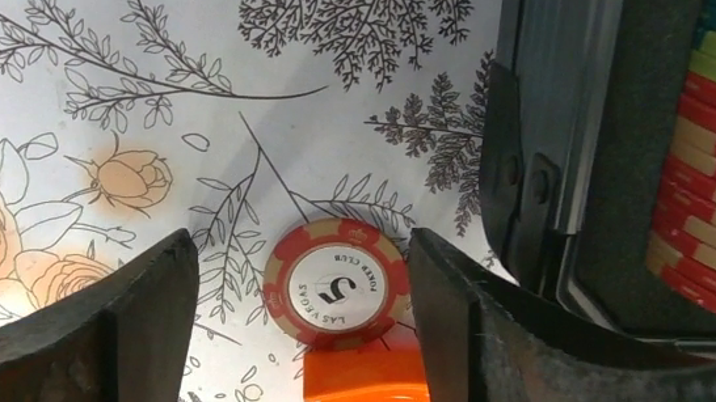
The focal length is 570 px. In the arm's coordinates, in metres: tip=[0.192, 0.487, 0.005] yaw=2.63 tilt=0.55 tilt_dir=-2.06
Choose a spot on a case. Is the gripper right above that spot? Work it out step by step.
Case: at (543, 88)
Where the gripper would land: (302, 237)
Gap right in the picture ~ 0.044 m
Gap up in the picture ~ 0.048 m
Picture right, in the arm's axes = (cos(yaw), sin(yaw)) = (cos(2.63), sin(2.63)) = (-0.872, 0.490)
Picture up, in the arm's axes = (-sin(yaw), cos(yaw)) = (-0.490, -0.872)
Move = gap right * picture right + gap up * picture up = 0.044 * (-0.872, 0.490) + 0.048 * (-0.490, -0.872) = (-0.062, -0.020) m
Goal = tip + move = (0.192, 0.487) + (-0.062, -0.020) = (0.130, 0.467) m
Length of the move = sqrt((-0.062)**2 + (-0.020)**2) = 0.065 m
Lined up (within 0.02 m)? 0.065 >= 0.02, so no
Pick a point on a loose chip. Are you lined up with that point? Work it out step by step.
Loose chip: at (332, 282)
Where the gripper would land: (302, 237)
Gap right in the picture ~ 0.009 m
Gap up in the picture ~ -0.013 m
Picture right, in the arm's axes = (cos(yaw), sin(yaw)) = (cos(2.63), sin(2.63)) = (-0.872, 0.490)
Picture up, in the arm's axes = (-sin(yaw), cos(yaw)) = (-0.490, -0.872)
Move = gap right * picture right + gap up * picture up = 0.009 * (-0.872, 0.490) + (-0.013) * (-0.490, -0.872) = (-0.001, 0.016) m
Goal = tip + move = (0.192, 0.487) + (-0.001, 0.016) = (0.191, 0.503) m
Length of the move = sqrt((-0.001)**2 + 0.016**2) = 0.016 m
Lined up (within 0.02 m)? 0.016 < 0.02, so yes
